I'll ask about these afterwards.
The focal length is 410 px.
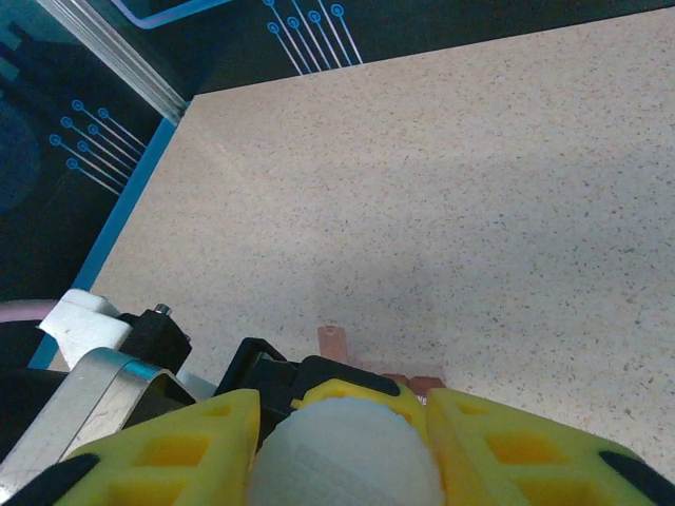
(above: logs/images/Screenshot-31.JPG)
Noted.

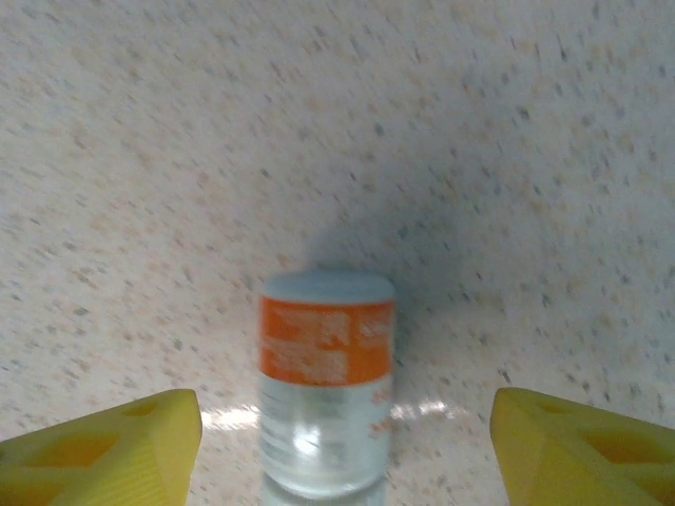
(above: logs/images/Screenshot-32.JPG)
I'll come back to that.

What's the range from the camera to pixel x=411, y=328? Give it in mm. It's about 154mm away.
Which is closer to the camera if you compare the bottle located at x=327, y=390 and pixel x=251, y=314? Should be the bottle located at x=327, y=390.
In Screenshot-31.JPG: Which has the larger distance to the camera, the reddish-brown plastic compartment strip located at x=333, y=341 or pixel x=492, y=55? Pixel x=492, y=55 is further away.
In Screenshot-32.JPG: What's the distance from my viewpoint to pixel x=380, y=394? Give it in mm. Pixel x=380, y=394 sits about 124mm away.
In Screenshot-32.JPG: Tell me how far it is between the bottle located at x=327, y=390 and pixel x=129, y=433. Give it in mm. Straight line: 58mm.
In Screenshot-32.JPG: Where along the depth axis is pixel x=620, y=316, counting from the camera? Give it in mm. Approximately 140mm.
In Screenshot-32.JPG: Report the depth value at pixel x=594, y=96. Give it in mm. 139mm.
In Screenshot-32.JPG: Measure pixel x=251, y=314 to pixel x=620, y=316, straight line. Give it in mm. Around 134mm, point to point.
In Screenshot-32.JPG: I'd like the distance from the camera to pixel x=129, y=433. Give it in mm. Close to 70mm.
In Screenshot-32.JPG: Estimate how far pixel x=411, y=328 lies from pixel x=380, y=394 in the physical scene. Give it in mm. About 36mm, straight-line.
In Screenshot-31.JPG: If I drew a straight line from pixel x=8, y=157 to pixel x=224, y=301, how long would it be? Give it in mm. Close to 424mm.
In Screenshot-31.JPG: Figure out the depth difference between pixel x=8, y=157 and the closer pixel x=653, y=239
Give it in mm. Pixel x=8, y=157 sits 285mm further back.
